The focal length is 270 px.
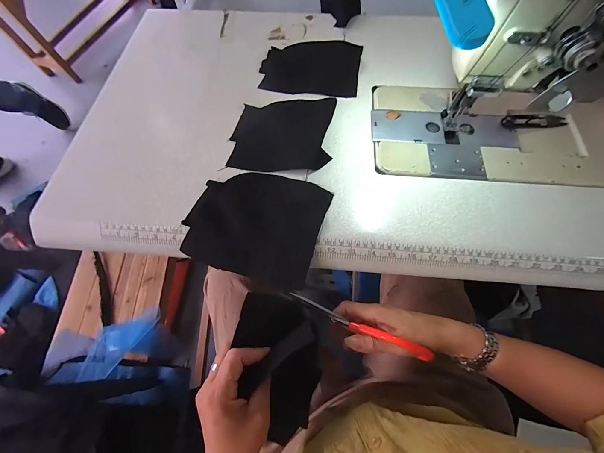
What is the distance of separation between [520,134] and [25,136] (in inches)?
77.85

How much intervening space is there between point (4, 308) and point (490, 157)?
1.510m

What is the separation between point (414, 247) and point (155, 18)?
0.664 m

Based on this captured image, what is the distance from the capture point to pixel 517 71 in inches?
11.73

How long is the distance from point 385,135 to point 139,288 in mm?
635

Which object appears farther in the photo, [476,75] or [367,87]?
[367,87]

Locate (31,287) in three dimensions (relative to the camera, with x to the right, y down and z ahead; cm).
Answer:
(-101.6, 23.0, 100.8)

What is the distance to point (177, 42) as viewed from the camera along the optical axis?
0.508 metres

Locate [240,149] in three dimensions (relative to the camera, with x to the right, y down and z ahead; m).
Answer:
(-0.090, -0.113, 0.396)

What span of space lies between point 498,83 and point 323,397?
1.638 ft

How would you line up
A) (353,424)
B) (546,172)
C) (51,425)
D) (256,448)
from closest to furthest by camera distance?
(256,448)
(353,424)
(546,172)
(51,425)

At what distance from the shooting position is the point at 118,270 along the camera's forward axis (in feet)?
2.143

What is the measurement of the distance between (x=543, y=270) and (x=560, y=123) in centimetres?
24.6

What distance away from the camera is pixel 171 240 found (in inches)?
13.86

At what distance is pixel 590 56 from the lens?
230mm

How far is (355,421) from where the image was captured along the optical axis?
0.299m

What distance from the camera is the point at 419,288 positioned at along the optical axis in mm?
467

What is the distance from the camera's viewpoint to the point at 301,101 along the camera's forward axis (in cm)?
43.5

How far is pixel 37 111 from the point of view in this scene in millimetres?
1278

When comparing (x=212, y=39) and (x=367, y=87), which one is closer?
(x=367, y=87)

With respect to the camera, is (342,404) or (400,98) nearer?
(342,404)

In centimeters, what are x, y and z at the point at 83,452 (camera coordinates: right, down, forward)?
(-32.9, 34.0, 40.4)

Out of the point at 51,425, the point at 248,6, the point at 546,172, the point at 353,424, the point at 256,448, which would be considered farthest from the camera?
the point at 248,6
